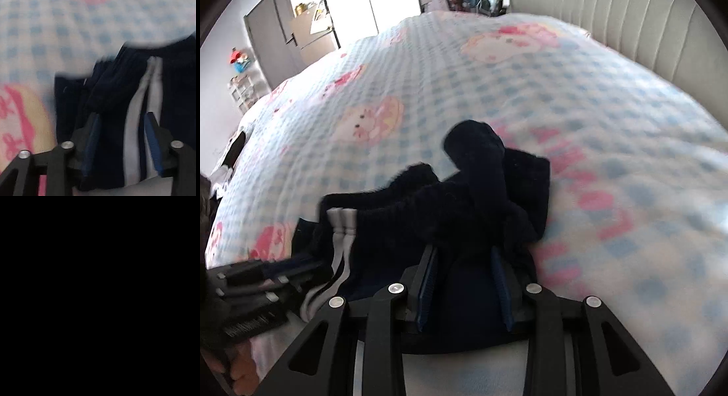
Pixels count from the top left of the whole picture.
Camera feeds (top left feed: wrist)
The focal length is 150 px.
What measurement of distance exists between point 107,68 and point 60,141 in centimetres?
7.5

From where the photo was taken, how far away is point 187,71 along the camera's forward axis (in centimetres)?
12.8

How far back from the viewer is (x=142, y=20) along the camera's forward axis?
7.05 inches

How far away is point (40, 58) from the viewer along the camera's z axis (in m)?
0.140

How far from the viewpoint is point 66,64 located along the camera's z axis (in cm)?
14.3

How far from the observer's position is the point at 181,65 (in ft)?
0.419

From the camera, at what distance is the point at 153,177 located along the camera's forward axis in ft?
0.371

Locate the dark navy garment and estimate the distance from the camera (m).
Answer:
[185,87], 0.128 m

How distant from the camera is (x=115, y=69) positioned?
126 millimetres

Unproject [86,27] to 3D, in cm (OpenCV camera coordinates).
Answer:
(-1.5, -8.2, 16.3)

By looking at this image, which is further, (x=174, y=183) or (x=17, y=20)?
(x=17, y=20)

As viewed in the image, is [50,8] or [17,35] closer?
[17,35]

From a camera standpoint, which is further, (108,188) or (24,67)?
(24,67)

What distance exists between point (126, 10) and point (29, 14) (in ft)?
0.443

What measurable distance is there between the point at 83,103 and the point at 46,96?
34 millimetres

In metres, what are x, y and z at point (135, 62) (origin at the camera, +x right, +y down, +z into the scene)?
(0.032, -0.030, 0.122)

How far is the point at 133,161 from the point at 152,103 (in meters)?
0.052

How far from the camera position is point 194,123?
0.119 m

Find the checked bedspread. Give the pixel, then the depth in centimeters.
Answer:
(32, 19), 15.6 centimeters
